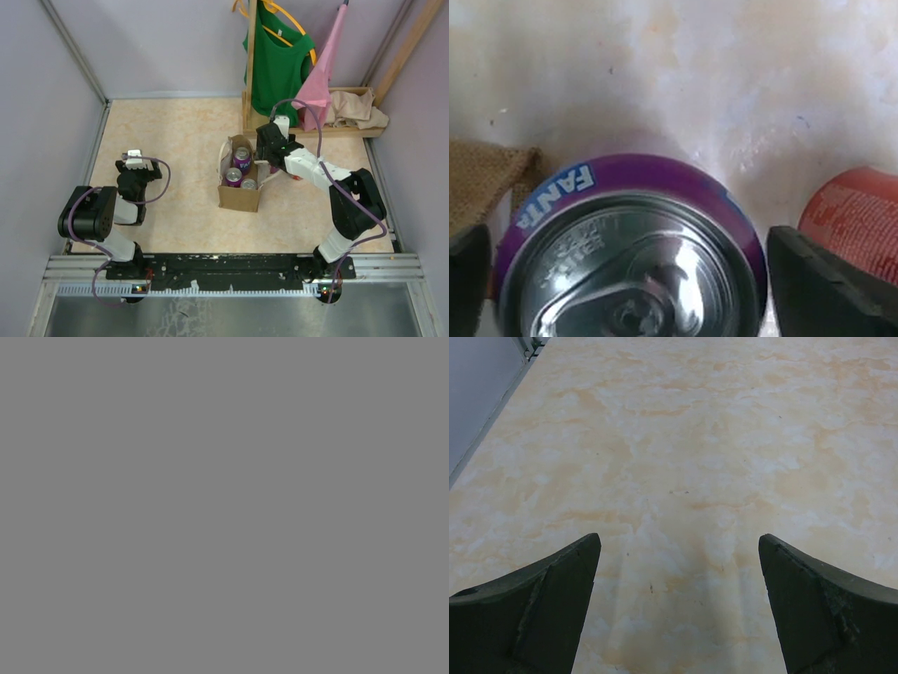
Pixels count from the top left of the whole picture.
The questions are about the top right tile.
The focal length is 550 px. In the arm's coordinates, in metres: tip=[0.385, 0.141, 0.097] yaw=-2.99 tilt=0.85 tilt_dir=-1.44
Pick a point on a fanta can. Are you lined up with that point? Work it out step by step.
Fanta can: at (630, 313)
Where the gripper would land if lowered straight down: (630, 238)
Offset right in the image: about -0.001 m
Offset up in the image: about -0.011 m
Image right, in the arm's axes = (cos(yaw), sin(yaw)) = (cos(-2.99), sin(-2.99)) = (-0.989, -0.151)
Image up, in the arm's axes = (-sin(yaw), cos(yaw)) = (0.151, -0.989)
Move = offset right * image right + offset up * image up = -0.001 * (-0.989, -0.151) + (-0.011) * (0.151, -0.989) = (-0.001, 0.011) m
New position = tip + move = (0.385, 0.141) + (-0.001, 0.011) = (0.384, 0.152) m
Length of the move = sqrt((-0.001)^2 + 0.011^2) = 0.011 m
Lined up (within 0.02 m)? 0.011 < 0.02, so yes
